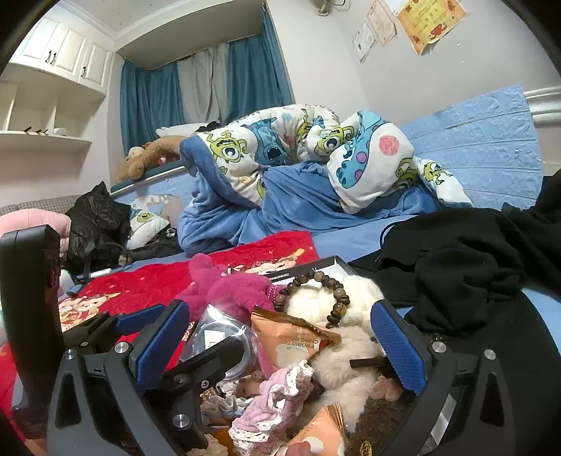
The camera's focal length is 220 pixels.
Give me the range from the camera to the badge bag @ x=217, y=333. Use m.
0.167 meters.

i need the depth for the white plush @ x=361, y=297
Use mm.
162 millimeters.

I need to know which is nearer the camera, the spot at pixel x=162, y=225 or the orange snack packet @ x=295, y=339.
The orange snack packet @ x=295, y=339.

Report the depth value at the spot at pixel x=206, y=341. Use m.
0.163 meters.

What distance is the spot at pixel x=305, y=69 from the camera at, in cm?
108.4 centimeters.

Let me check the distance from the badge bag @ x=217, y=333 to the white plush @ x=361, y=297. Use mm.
124 millimeters.

